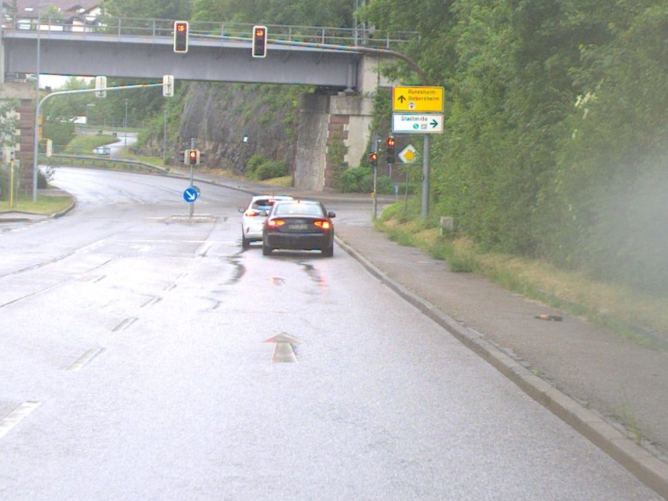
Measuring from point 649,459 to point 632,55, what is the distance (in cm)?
2638

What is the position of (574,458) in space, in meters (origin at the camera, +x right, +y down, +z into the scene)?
(1.40, 1.20, 13.88)

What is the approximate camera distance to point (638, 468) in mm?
13340

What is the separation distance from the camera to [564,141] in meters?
46.4

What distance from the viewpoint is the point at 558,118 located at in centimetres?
4722

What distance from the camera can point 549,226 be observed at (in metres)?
48.6

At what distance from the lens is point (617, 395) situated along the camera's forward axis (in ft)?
56.3

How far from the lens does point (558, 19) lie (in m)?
48.6

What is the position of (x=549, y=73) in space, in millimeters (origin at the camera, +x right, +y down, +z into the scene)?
(4397, -3570, 48478)

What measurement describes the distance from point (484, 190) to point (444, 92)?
10.0 meters

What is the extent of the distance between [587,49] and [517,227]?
27.7 feet

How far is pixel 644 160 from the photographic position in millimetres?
36512

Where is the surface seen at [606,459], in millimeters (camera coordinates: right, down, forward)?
(1595, 1209, 13914)

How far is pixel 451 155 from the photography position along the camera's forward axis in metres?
80.0

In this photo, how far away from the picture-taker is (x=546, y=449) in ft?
47.3

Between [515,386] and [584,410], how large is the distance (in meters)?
2.75
